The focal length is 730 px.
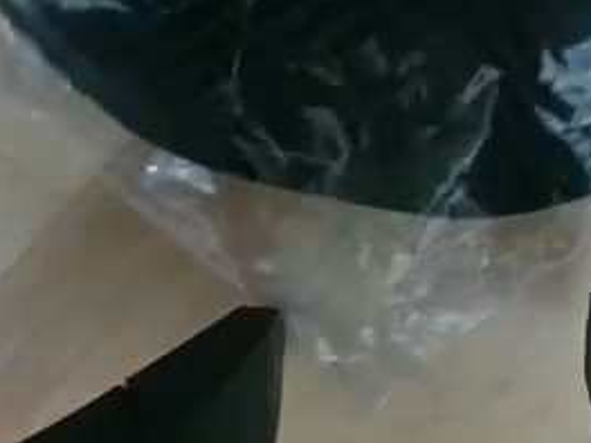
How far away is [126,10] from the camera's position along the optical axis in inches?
3.66

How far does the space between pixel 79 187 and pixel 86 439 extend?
5.0 cm

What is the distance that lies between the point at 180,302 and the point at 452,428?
0.055 metres

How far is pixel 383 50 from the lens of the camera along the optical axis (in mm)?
94

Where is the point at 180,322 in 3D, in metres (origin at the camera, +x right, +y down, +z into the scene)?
(-0.018, 0.016, 0.121)

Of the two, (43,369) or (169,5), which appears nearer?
(169,5)

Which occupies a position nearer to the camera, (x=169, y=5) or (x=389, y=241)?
(x=169, y=5)

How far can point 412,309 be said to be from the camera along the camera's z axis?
0.394 ft

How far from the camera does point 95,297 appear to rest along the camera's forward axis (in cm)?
11.9

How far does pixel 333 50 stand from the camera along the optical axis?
9.5cm

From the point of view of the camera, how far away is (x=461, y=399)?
13.0 cm

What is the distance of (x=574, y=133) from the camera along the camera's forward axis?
0.099 metres

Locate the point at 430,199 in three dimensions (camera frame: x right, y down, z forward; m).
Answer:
(0.020, -0.003, 0.104)

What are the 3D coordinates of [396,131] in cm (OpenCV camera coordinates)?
(1.4, -1.2, 9.9)

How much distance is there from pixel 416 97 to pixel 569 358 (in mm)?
60

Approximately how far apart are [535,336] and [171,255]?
63 millimetres

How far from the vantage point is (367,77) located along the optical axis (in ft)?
0.316

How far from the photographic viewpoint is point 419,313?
0.121m

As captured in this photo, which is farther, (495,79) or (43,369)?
(43,369)

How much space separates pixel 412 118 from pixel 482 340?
4.6 cm

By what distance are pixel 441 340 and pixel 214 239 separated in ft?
0.139
